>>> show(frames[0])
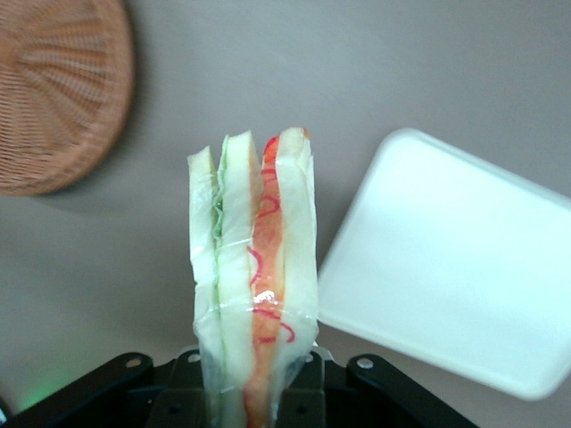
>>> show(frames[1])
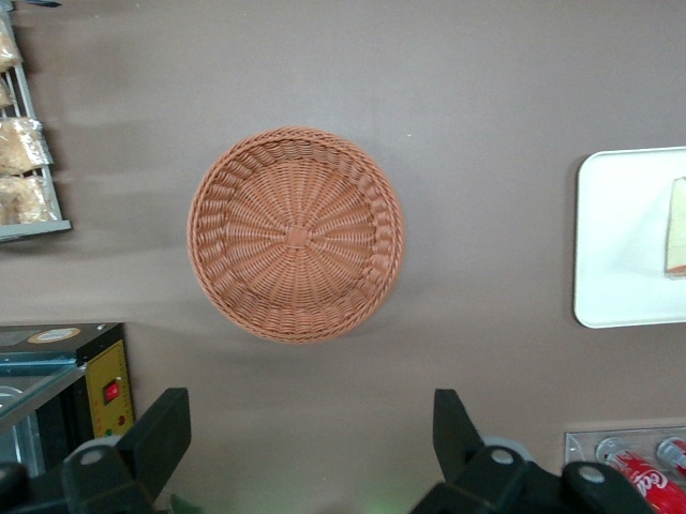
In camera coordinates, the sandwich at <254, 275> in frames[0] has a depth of 10.8 cm.
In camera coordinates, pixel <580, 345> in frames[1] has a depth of 64.9 cm.
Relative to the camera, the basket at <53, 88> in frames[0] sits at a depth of 37.1 cm.
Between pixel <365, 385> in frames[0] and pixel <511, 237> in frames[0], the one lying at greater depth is pixel <511, 237> in frames[0].
